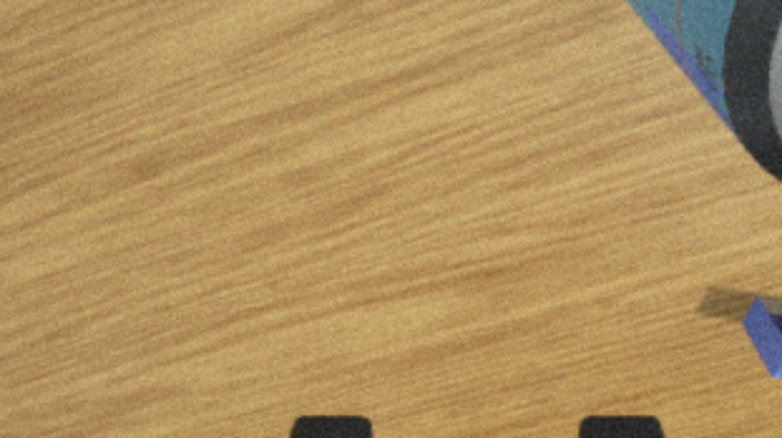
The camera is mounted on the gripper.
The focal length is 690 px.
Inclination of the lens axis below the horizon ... 56 degrees
